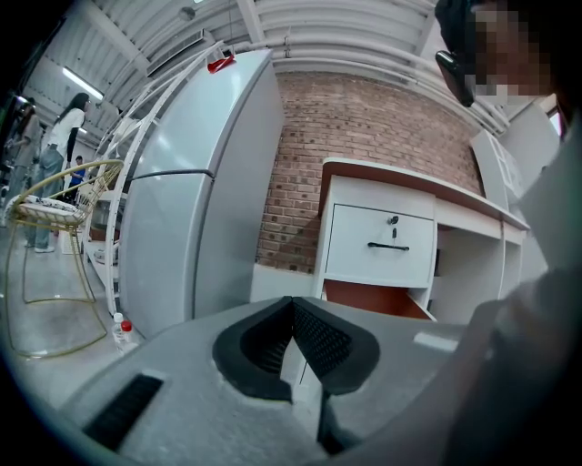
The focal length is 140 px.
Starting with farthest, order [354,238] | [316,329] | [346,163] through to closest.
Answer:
[354,238] > [346,163] > [316,329]

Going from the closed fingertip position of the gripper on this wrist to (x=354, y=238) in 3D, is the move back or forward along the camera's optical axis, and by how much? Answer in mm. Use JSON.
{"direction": "forward", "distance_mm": 213}

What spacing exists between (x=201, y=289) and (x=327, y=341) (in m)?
0.45

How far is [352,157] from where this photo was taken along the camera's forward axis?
2.966ft

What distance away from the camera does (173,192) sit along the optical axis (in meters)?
0.33

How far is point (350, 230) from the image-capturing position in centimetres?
32.7

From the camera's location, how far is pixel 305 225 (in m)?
0.90

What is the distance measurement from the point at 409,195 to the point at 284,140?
1.00 m

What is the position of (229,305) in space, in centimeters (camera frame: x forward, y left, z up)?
(56.3, 28.7, -35.7)

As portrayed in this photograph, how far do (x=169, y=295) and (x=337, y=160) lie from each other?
0.58 m

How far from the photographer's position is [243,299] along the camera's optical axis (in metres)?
0.72

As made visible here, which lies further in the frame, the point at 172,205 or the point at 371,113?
the point at 371,113

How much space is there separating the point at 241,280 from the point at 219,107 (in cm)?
77.4

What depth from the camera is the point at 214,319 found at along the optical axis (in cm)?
6.5

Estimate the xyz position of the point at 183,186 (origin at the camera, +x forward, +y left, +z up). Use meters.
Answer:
(0.330, 0.312, 0.123)

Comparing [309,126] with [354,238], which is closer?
[354,238]

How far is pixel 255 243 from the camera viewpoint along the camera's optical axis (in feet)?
2.73

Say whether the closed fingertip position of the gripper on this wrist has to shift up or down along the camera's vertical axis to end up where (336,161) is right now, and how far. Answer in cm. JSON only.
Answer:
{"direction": "up", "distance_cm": 20.8}

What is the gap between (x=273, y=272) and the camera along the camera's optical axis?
85.6 centimetres

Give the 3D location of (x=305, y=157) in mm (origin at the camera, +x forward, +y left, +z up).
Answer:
(952, -102, 532)

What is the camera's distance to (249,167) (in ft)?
1.91

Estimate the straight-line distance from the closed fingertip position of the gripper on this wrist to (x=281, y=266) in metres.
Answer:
0.80

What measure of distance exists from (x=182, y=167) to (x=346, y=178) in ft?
1.58

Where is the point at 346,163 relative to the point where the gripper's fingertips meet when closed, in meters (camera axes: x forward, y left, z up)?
(0.178, -0.118, 0.204)

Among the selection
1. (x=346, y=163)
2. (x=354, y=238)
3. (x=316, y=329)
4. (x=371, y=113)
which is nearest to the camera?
(x=316, y=329)

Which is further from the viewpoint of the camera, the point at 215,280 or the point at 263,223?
the point at 263,223

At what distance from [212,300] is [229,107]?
2.234 ft
